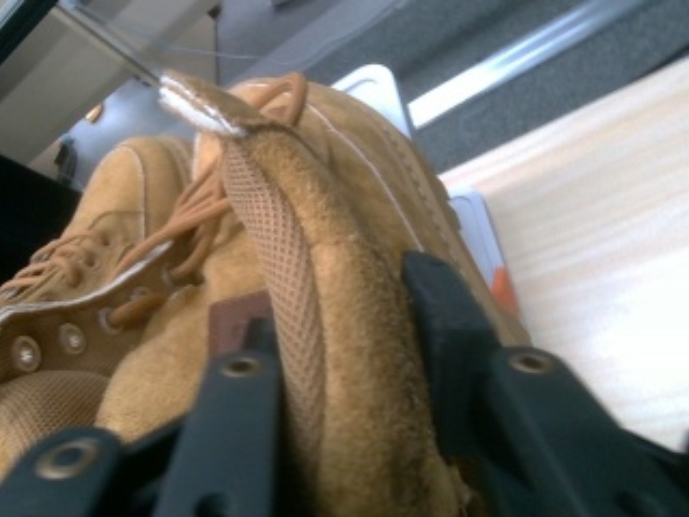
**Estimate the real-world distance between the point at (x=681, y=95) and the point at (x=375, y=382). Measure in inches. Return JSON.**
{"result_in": 15.6}

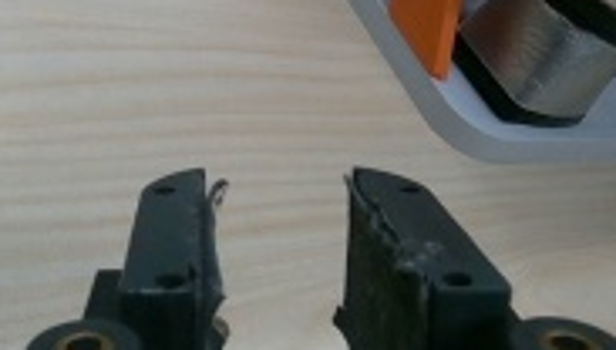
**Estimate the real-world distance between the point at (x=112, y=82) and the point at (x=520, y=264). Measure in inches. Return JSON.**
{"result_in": 5.8}

